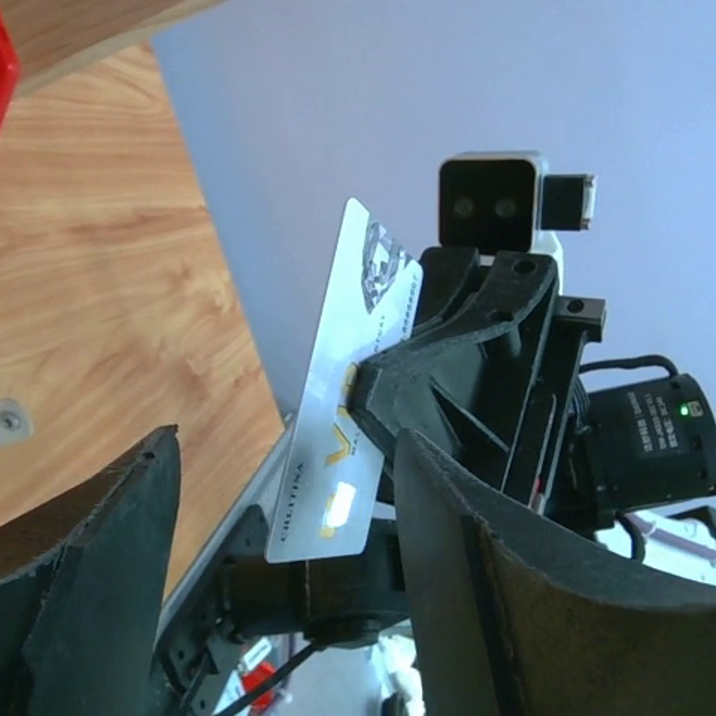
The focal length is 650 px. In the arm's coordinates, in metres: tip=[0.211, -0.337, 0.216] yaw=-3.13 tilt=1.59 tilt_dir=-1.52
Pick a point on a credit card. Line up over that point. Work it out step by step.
Credit card: at (319, 522)
Going straight down, the gripper lands at: (284, 439)
Error right in the image ≈ 0.025 m
Error up in the image ≈ -0.009 m
Image right, in the arm's axes = (cos(yaw), sin(yaw)) = (cos(-3.13), sin(-3.13)) = (-1.000, -0.012)
Image up, in the arm's axes = (-sin(yaw), cos(yaw)) = (0.012, -1.000)
Move = error right × image right + error up × image up = 0.025 × (-1.000, -0.012) + (-0.009) × (0.012, -1.000) = (-0.025, 0.009) m
Goal = tip + move = (0.211, -0.337) + (-0.025, 0.009) = (0.186, -0.328) m
Length of the move = √((-0.025)² + 0.009²) = 0.027 m
Lined up already (within 0.02 m)? 0.027 ≥ 0.02, so no
